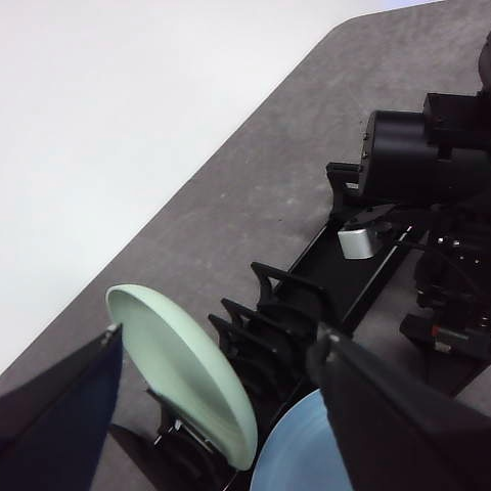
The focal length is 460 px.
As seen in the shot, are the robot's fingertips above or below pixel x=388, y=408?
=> In the shot, the robot's fingertips are above pixel x=388, y=408.
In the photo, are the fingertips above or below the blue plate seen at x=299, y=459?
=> In the photo, the fingertips are above the blue plate seen at x=299, y=459.
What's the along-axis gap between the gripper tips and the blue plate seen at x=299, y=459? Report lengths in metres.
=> Around 0.219 metres forward.
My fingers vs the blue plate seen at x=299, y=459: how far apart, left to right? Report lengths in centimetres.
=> Should be 7.3 centimetres right.
